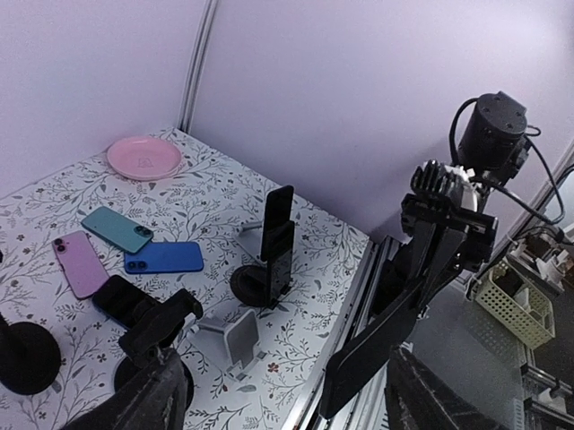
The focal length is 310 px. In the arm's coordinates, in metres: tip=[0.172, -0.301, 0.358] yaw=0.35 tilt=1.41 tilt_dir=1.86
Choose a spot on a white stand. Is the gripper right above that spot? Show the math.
White stand: at (235, 339)
Where the gripper would land: below the picture
Gap right in the picture: about 0.026 m
Gap up in the picture: about 0.160 m
Picture right, in the arm's axes = (cos(yaw), sin(yaw)) = (cos(0.35), sin(0.35)) = (0.939, 0.343)
Picture up, in the arm's axes = (-sin(yaw), cos(yaw)) = (-0.343, 0.939)
Move = gap right * picture right + gap up * picture up = 0.026 * (0.939, 0.343) + 0.160 * (-0.343, 0.939) = (-0.030, 0.159) m
New position = tip + move = (0.172, -0.301) + (-0.030, 0.159) = (0.142, -0.142) m
Length of the move = sqrt((-0.030)^2 + 0.159^2) = 0.162 m
Lined up (within 0.02 m)? 0.162 >= 0.02, so no
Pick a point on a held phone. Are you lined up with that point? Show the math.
Held phone: at (380, 336)
Where the gripper would land: below the picture
Gap right in the picture: about 0.095 m
Gap up in the picture: about 0.063 m
Picture right, in the arm's axes = (cos(yaw), sin(yaw)) = (cos(0.35), sin(0.35)) = (0.939, 0.343)
Picture up, in the arm's axes = (-sin(yaw), cos(yaw)) = (-0.343, 0.939)
Move = gap right * picture right + gap up * picture up = 0.095 * (0.939, 0.343) + 0.063 * (-0.343, 0.939) = (0.068, 0.092) m
New position = tip + move = (0.172, -0.301) + (0.068, 0.092) = (0.240, -0.209) m
Length of the move = sqrt(0.068^2 + 0.092^2) = 0.114 m
Lined up (within 0.02 m)? 0.114 >= 0.02, so no
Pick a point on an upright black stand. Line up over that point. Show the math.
Upright black stand: at (273, 247)
Where the gripper would land: below the picture
Gap right in the picture: about 0.055 m
Gap up in the picture: about 0.292 m
Picture right, in the arm's axes = (cos(yaw), sin(yaw)) = (cos(0.35), sin(0.35)) = (0.939, 0.343)
Picture up, in the arm's axes = (-sin(yaw), cos(yaw)) = (-0.343, 0.939)
Move = gap right * picture right + gap up * picture up = 0.055 * (0.939, 0.343) + 0.292 * (-0.343, 0.939) = (-0.049, 0.293) m
New position = tip + move = (0.172, -0.301) + (-0.049, 0.293) = (0.123, -0.008) m
Length of the move = sqrt((-0.049)^2 + 0.293^2) = 0.297 m
Already lined up (within 0.02 m)? 0.297 >= 0.02, so no
